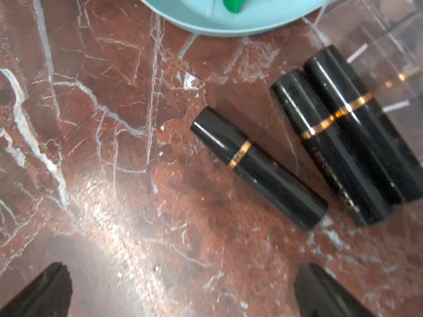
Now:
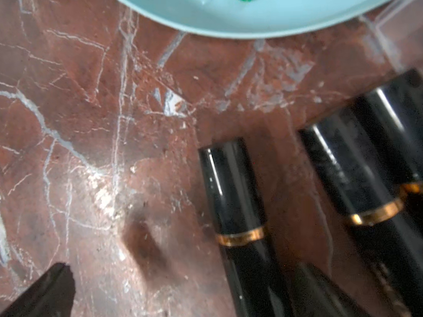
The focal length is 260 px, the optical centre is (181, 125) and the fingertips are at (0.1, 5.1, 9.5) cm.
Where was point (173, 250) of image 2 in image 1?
[192, 180]
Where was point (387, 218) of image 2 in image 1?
[323, 129]
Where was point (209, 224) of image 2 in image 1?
[217, 160]
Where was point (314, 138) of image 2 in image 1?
[279, 89]
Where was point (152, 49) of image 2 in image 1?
[174, 47]
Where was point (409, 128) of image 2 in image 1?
[331, 76]
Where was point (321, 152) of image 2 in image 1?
[284, 97]
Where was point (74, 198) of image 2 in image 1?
[119, 153]
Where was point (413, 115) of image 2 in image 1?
[334, 69]
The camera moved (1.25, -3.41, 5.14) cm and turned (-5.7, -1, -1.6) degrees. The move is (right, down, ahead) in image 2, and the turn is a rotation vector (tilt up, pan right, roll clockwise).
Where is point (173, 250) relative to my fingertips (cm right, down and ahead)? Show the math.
Same point in image 1: (192, 180)
Lens distortion: small
Without the rotation = (192, 180) rotated by (5.7, 1, 1.6) degrees = (195, 154)
Parallax in y = 154 − 250 = -96 px
Pixels from centre = 154 − 125 = 29 px
Depth = (focal length × move down − pixels from centre × move ahead) ÷ parallax = (260 × (-3.41) − 29 × 5.14) ÷ (-96) = (-886.6 − 149.06) ÷ (-96) = -1035.66 ÷ (-96) = 10.8 cm
Right of the camera ≈ -0.4 cm
Down from the camera ≈ 4.8 cm
Offset = (right, down, depth) − fingertips = (-0.4, 4.8, 10.8) − (0.1, 5.1, 9.5) = (-0.5, -0.3, 1.3) cm
Would the fingertips close on that exact spot? maybe
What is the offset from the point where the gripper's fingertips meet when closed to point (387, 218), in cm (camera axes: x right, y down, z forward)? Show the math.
Same point in image 1: (323, 129)
Lens distortion: small
Without the rotation = (323, 129) rotated by (5.7, 1, 1.6) degrees = (330, 107)
Parallax in y = 107 − 218 = -111 px
Pixels from centre = 107 − 125 = -18 px
Depth = (focal length × move down − pixels from centre × move ahead) ÷ parallax = (260 × (-3.41) − (-18) × 5.14) ÷ (-111) = (-886.6 − (-92.52)) ÷ (-111) = -794.08 ÷ (-111) = 7.2 cm
Right of the camera ≈ 5.7 cm
Down from the camera ≈ 2.4 cm
Offset = (right, down, depth) − fingertips = (5.7, 2.4, 7.2) − (0.1, 5.1, 9.5) = (5.6, -2.7, -2.3) cm
Would the fingertips close on that exact spot? no
